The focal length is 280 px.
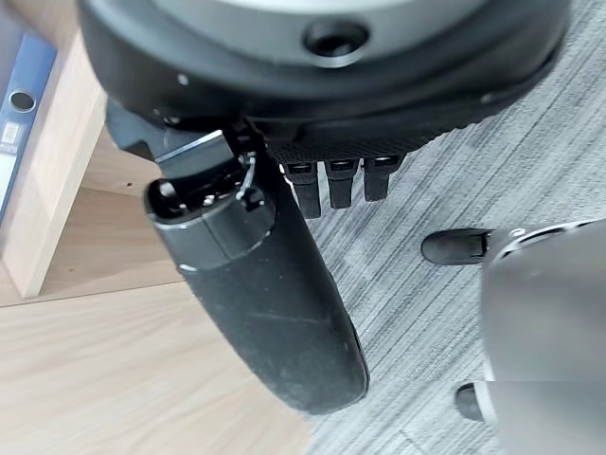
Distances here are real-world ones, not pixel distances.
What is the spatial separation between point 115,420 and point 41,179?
0.334 metres

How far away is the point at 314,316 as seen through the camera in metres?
0.074

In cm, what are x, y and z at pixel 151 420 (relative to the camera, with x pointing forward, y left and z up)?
(41.5, 21.9, -26.7)

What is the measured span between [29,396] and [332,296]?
45.5cm

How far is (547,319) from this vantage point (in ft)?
0.577

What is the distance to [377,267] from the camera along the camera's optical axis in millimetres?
632

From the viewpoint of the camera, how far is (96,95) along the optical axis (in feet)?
1.062

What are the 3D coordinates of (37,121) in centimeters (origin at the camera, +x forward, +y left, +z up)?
(37.3, 34.6, 14.9)

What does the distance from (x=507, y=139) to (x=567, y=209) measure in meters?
0.156

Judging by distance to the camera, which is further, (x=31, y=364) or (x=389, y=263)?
(x=389, y=263)

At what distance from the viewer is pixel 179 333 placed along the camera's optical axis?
0.525m

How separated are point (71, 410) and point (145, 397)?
92 mm

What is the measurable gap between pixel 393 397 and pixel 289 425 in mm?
230

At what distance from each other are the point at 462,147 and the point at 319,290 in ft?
1.964

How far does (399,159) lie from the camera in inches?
4.17

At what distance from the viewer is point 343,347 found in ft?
0.272

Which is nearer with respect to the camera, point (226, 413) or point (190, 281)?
point (190, 281)

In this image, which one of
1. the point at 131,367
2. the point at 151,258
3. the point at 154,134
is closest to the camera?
the point at 154,134

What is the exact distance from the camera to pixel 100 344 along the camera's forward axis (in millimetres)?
424

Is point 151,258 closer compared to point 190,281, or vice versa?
point 190,281

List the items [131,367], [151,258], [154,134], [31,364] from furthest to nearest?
[151,258] → [131,367] → [31,364] → [154,134]

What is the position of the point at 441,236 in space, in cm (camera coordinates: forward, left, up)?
(54.3, -26.4, -0.1)

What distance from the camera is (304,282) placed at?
70 mm
